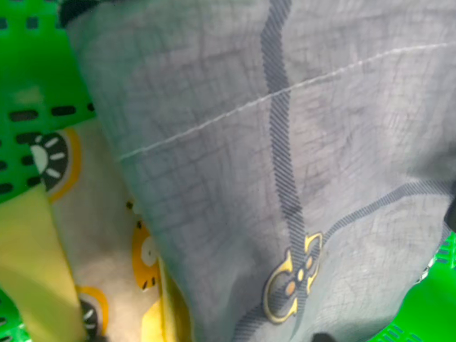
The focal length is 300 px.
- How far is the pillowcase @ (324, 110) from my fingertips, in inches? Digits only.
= 3
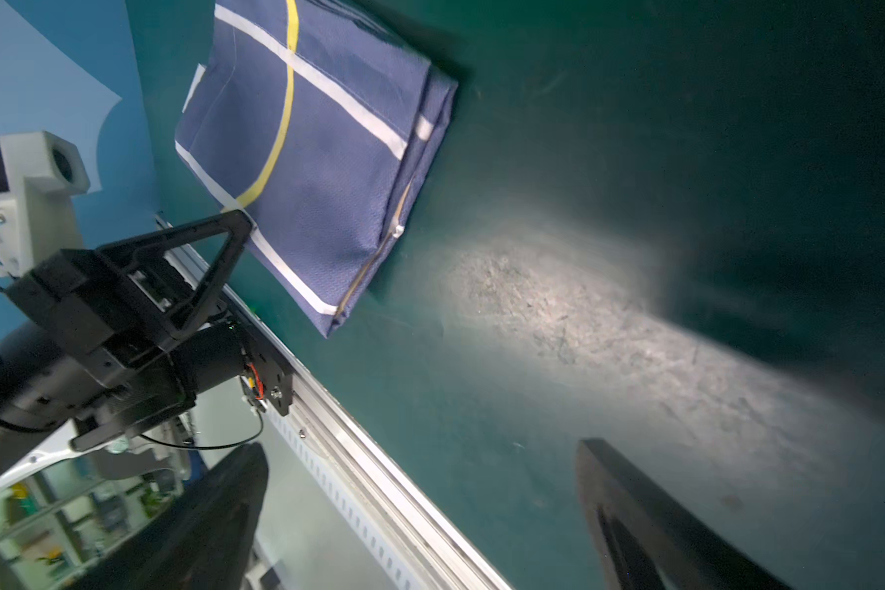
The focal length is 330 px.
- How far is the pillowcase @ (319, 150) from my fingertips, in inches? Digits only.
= 7
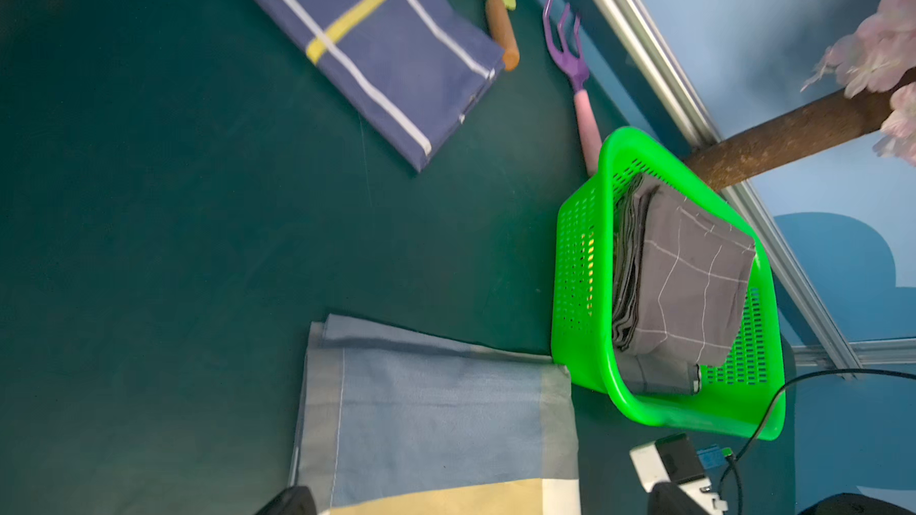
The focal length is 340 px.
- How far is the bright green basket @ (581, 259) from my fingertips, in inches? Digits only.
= 9
